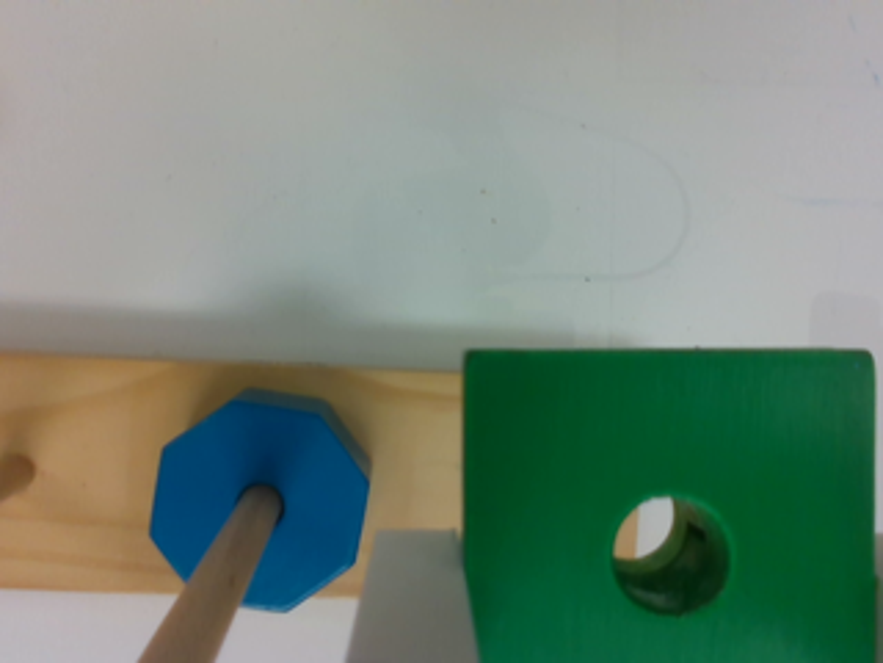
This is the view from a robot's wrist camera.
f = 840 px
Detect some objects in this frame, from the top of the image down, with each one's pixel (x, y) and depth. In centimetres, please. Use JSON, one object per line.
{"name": "wooden peg board", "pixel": [95, 432], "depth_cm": 31.0}
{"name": "blue octagonal block", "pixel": [293, 446], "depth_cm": 28.2}

